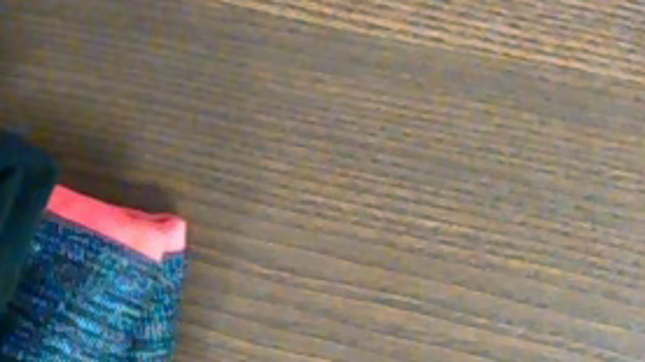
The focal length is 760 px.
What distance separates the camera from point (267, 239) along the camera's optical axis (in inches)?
8.98

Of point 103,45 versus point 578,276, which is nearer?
point 578,276

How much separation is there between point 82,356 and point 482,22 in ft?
0.48

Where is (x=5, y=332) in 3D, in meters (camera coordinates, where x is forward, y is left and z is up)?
(0.186, 0.078, -0.038)

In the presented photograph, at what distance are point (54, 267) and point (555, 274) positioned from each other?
0.14 metres

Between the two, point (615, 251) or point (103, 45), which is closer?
point (615, 251)

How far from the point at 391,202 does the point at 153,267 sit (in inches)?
2.83

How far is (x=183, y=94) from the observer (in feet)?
0.77

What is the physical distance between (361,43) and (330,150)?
0.109 ft

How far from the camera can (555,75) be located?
0.23m

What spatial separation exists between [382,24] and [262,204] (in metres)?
0.06

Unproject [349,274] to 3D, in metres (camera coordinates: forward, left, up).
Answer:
(0.225, -0.008, -0.028)

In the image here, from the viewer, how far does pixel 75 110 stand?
0.24 meters

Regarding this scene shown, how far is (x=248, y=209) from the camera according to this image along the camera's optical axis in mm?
230

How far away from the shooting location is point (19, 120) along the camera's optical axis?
0.783ft

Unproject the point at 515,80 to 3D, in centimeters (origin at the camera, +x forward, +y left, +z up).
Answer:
(22.7, -5.7, 2.9)

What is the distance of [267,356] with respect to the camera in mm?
223

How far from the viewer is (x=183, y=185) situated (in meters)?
0.23

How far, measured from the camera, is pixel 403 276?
0.22m

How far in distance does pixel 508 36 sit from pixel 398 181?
0.175 ft
